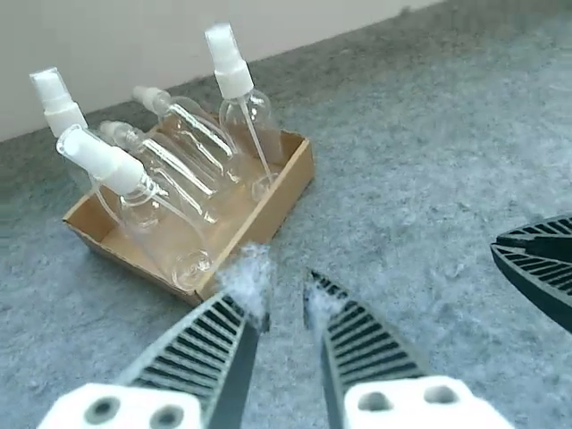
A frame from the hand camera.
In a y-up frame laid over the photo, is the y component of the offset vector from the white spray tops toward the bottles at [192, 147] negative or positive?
negative

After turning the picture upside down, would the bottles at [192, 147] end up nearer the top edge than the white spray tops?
yes

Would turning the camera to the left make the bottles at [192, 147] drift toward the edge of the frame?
no

